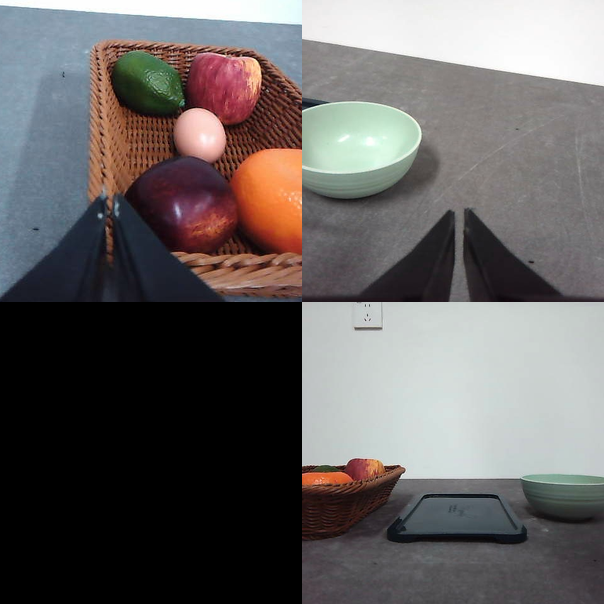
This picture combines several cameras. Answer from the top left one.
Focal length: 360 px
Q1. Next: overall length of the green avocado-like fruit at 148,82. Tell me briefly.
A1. Roughly 0.082 m at its longest.

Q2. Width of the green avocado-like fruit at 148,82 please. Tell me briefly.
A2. About 0.058 m across.

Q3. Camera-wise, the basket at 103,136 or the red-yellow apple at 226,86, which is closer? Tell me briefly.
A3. the basket

